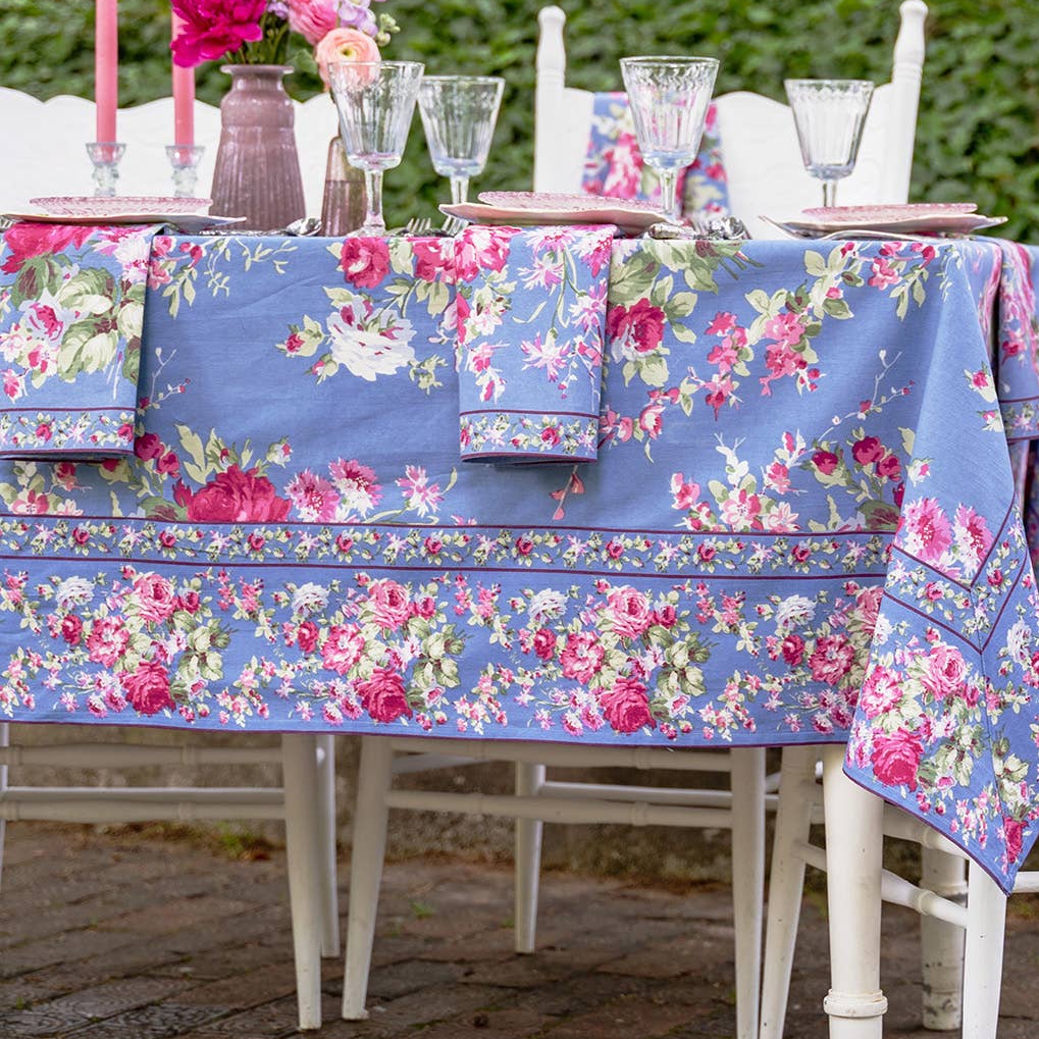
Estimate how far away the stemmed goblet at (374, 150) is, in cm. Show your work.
Edges: (375, 62), (375, 235)
Physical span ≈ 18.4 cm
Apparent span = 235 - 62 = 173 px
Focal length ≈ 3680 px
Distance from the camera = focal length · physical span / apparent span = 3680 · 18.4 / 173 = 391.4 cm
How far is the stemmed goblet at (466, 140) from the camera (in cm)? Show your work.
Edges: (460, 76), (460, 203)
Physical span ≈ 13.9 cm
Apparent span = 203 - 76 = 127 px
Distance from the camera = focal length · physical span / apparent span = 3680 · 13.9 / 127 = 402.8 cm
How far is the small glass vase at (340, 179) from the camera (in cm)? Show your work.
Edges: (339, 135), (327, 236)
Physical span ≈ 11.5 cm
Apparent span = √((339 - 327)² + (236 - 135)²) = 102 px
Distance from the camera = focal length · physical span / apparent span = 3680 · 11.5 / 102 = 414.9 cm
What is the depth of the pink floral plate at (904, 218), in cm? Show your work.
Edges: (775, 222), (1007, 219)
Physical span ≈ 24.0 cm
Apparent span = √((1007 - 775)² + (222 - 219)²) = 232 px
Distance from the camera = focal length · physical span / apparent span = 3680 · 24.0 / 232 = 380.7 cm
